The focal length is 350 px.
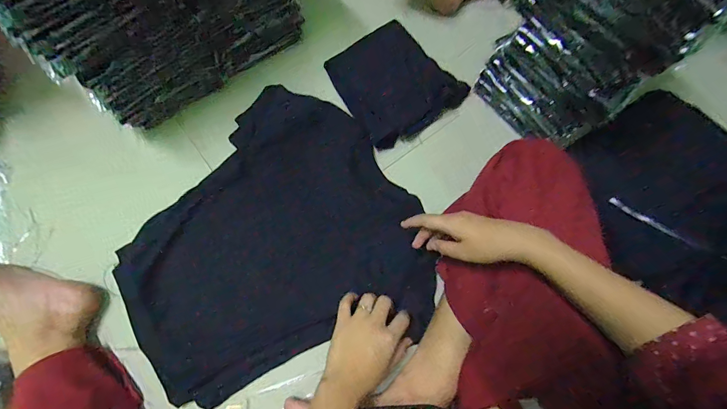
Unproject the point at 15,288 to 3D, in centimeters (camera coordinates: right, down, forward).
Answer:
(-44.2, 10.6, 43.5)

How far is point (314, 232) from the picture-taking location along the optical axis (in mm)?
560

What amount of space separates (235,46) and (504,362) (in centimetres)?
59.0

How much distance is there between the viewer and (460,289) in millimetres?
439

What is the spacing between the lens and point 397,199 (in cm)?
53.0

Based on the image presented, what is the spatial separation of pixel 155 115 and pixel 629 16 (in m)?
0.629

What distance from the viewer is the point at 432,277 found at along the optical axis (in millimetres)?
520

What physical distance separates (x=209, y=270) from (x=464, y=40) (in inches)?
24.17

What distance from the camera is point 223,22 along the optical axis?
530 mm

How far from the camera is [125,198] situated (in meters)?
0.616

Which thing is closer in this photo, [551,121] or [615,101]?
[615,101]

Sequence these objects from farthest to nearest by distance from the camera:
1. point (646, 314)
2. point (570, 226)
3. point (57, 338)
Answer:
point (57, 338) → point (570, 226) → point (646, 314)

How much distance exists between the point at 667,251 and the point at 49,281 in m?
0.832

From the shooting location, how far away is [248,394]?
47.2cm

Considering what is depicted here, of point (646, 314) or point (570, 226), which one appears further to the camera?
point (570, 226)

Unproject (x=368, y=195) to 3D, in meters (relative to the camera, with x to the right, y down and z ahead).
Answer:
(0.008, -0.014, 0.548)

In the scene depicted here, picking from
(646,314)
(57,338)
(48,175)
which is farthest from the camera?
(48,175)

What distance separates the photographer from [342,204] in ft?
1.828

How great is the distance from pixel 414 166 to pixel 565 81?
1.562 feet

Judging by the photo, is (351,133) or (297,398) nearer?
(297,398)

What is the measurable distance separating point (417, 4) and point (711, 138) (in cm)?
53.8

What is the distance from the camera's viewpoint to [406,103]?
59.7 cm

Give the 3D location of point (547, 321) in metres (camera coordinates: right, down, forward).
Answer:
(0.202, 0.129, 0.387)
